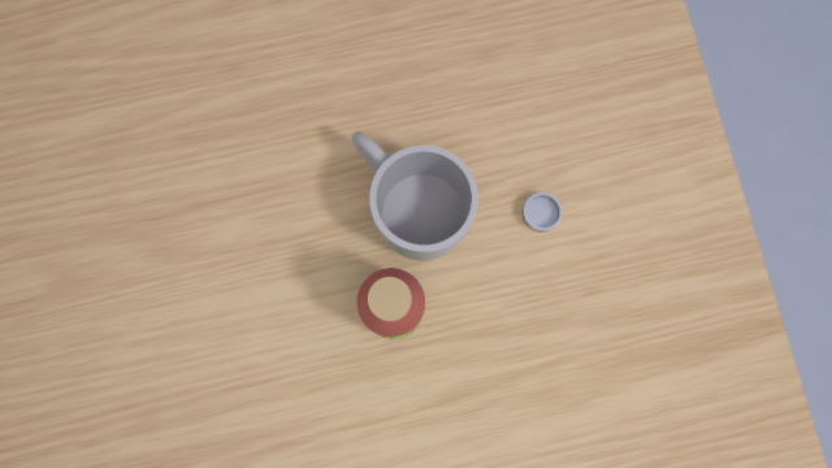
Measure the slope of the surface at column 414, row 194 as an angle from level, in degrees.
0
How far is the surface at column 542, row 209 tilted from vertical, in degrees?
90
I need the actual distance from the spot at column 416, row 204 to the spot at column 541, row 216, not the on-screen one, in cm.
10.5
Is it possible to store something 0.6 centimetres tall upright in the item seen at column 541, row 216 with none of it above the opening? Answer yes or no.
yes
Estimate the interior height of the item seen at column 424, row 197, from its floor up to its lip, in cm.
6.4
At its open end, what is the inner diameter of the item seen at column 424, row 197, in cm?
7.1
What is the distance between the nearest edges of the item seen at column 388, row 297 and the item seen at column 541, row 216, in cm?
10.5
